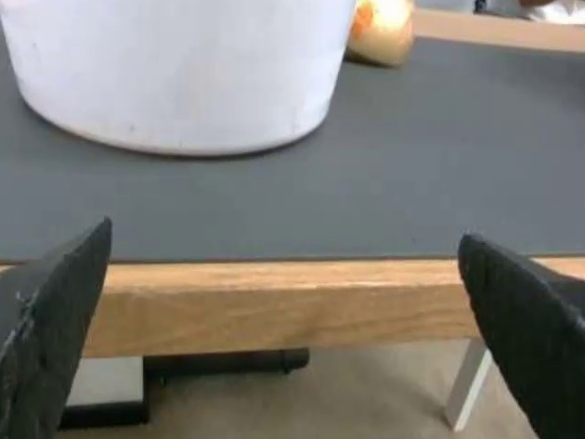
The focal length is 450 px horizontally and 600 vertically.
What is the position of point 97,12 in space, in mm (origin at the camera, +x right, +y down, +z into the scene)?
(-86, -68, 193)

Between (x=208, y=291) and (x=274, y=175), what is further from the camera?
(x=274, y=175)

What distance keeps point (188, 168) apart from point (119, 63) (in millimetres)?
48

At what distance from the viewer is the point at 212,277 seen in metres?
0.171

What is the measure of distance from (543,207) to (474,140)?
73 millimetres

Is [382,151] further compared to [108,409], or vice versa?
[108,409]

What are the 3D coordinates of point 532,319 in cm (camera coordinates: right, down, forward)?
(5.2, 1.7, 10.4)

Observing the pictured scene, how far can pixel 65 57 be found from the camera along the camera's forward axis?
208mm

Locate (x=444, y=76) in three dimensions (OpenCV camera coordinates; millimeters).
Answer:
(139, -99, 442)

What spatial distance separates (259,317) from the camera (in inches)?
6.95

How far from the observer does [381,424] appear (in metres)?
1.223

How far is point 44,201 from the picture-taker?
18.2 cm

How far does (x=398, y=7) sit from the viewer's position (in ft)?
1.361

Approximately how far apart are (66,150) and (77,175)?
0.024 meters

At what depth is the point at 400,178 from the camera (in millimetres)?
251

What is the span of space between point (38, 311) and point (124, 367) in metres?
1.086

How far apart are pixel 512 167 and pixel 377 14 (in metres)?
0.173

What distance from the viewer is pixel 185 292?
16.6cm

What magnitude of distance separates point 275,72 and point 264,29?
1.9cm

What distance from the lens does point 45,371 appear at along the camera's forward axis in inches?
3.42

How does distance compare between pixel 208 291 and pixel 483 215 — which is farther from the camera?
pixel 483 215

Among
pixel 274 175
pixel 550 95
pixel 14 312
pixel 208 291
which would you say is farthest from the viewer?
pixel 550 95

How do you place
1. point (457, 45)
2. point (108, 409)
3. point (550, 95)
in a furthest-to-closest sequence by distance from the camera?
point (108, 409)
point (457, 45)
point (550, 95)
